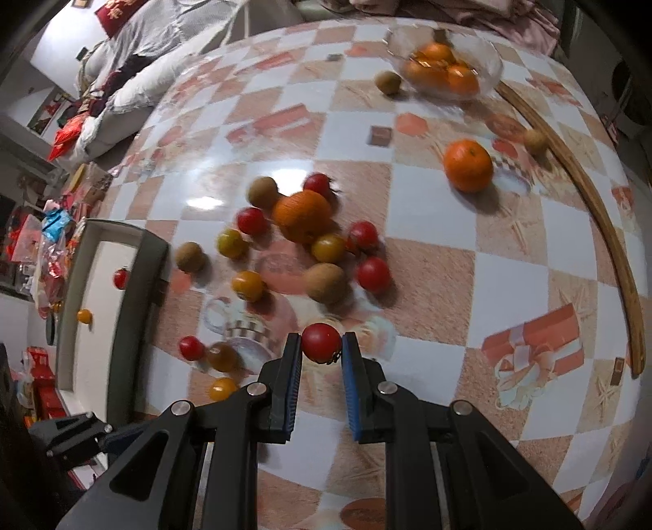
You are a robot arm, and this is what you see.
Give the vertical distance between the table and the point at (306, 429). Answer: 0.0 cm
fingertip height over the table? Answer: 3.0 cm
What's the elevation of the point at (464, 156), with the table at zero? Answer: 2.9 cm
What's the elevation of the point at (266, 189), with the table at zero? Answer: 1.9 cm
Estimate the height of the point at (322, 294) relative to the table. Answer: 1.6 cm
